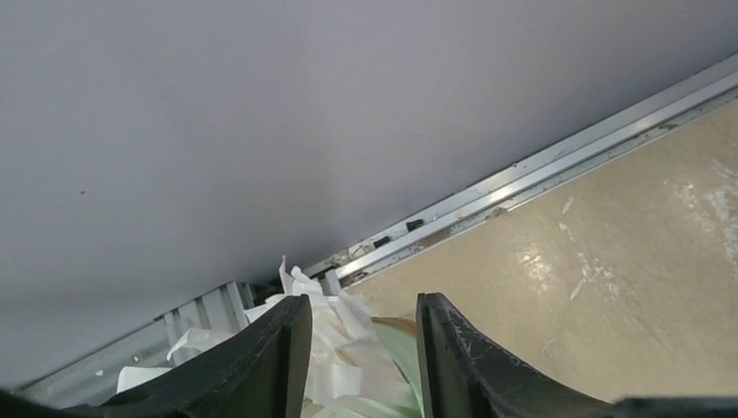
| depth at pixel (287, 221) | 36.1 cm |
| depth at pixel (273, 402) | 9.8 cm |
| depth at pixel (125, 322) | 45.4 cm |
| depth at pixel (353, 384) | 19.2 cm |
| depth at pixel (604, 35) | 27.0 cm |
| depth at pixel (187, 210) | 29.1 cm |
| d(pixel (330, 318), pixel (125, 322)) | 35.1 cm |
